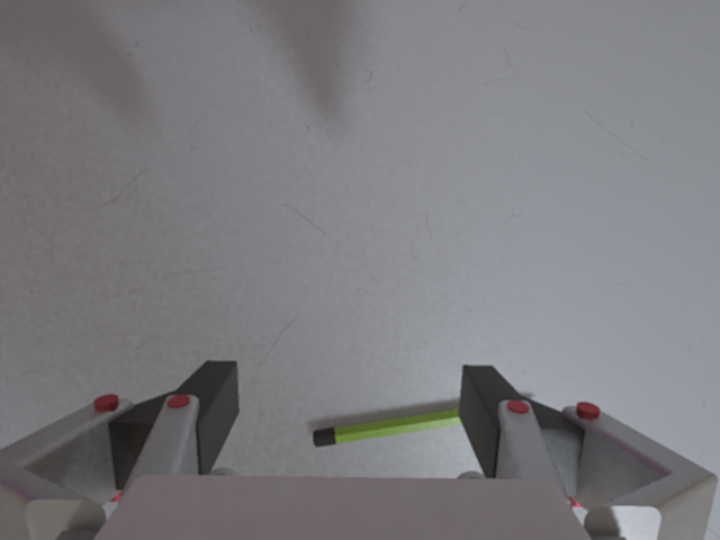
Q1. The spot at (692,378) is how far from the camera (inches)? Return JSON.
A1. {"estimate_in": 8.8}

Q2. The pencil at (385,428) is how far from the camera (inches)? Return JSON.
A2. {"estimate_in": 8.6}

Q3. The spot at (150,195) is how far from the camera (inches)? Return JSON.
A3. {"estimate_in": 7.9}

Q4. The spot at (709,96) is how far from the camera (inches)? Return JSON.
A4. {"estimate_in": 7.7}

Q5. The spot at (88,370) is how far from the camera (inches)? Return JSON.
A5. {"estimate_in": 8.6}

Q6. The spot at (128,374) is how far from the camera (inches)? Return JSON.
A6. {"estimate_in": 8.7}

